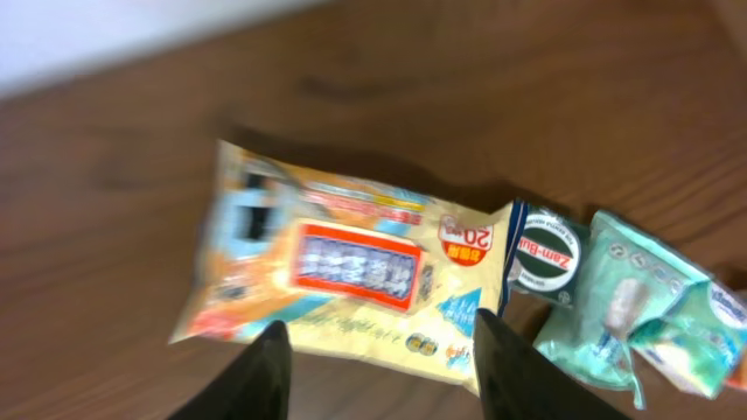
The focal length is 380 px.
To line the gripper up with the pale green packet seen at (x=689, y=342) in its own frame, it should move 9 inches right and 5 inches down.
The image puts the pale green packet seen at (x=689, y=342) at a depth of 10 inches.
